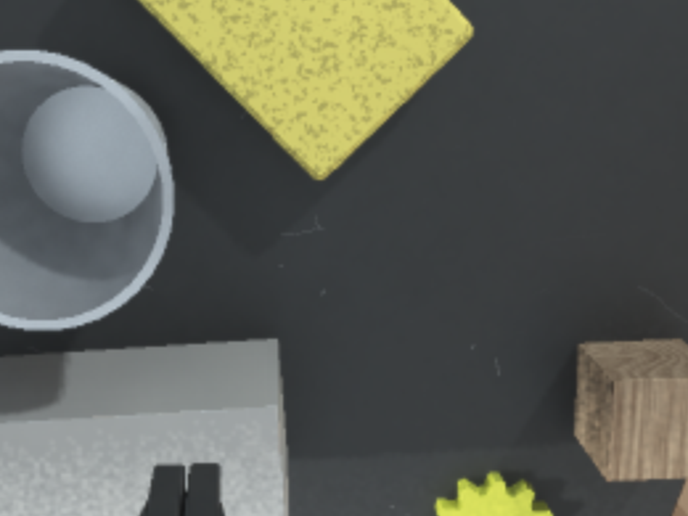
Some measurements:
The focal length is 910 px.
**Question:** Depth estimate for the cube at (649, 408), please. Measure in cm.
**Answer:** Roughly 32.9 centimeters from the viewpoint.

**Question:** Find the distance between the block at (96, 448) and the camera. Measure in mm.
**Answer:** Roughly 290 millimeters from the viewpoint.

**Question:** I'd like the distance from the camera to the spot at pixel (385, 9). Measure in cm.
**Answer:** Close to 30.1 centimeters.

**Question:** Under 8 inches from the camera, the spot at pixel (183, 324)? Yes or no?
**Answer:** no

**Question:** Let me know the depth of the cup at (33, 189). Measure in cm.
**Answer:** Its depth is about 32.9 centimeters.

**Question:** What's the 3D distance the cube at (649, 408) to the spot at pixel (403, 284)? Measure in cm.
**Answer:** Roughly 9.7 centimeters in a straight line.

